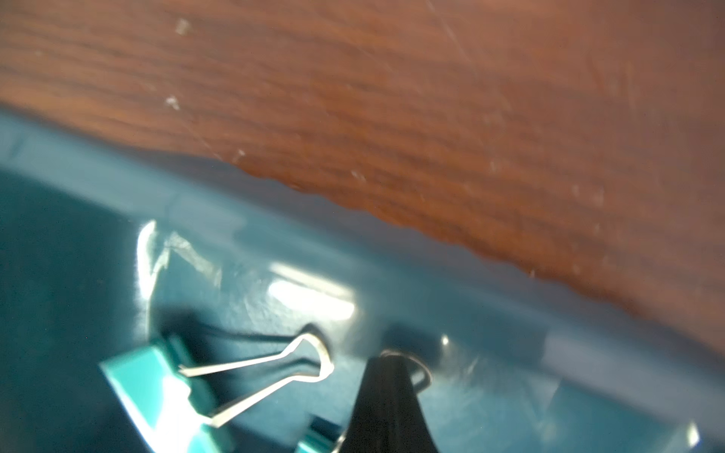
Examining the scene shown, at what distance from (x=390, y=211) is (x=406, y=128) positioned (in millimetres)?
26

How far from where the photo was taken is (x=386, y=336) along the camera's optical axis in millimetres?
99

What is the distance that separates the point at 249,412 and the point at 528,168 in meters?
0.15

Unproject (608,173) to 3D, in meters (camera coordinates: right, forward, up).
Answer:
(0.076, 0.080, 0.016)

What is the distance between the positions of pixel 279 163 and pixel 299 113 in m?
0.02

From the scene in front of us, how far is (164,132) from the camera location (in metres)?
0.10

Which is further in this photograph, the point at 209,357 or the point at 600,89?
the point at 209,357

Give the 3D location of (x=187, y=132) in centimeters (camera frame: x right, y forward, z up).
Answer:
(-6.7, 9.5, 3.3)

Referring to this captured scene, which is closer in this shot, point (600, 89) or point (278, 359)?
point (600, 89)

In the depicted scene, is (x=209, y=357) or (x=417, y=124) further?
(x=209, y=357)

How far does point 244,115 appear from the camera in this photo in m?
0.09

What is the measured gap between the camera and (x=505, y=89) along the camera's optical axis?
0.260 ft

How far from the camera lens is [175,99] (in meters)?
0.09

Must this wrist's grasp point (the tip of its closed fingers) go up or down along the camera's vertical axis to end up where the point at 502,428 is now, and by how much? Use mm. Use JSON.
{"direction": "down", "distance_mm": 23}

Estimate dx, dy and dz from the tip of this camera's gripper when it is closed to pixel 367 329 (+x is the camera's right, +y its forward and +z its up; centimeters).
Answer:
(-0.5, 0.5, 1.4)

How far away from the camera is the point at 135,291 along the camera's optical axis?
0.11 m

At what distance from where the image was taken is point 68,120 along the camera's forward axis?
0.10 meters

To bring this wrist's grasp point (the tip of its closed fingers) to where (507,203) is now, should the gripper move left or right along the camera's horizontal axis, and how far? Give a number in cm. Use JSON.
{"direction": "right", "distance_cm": 4.2}

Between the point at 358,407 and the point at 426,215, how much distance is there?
0.06 metres

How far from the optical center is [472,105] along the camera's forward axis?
81mm

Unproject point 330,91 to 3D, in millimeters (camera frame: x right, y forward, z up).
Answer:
(-13, 86, 43)

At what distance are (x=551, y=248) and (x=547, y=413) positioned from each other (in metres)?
0.06

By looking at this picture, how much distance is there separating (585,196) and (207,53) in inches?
5.31

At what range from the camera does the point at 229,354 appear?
11.0cm

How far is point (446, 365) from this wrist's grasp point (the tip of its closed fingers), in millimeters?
25
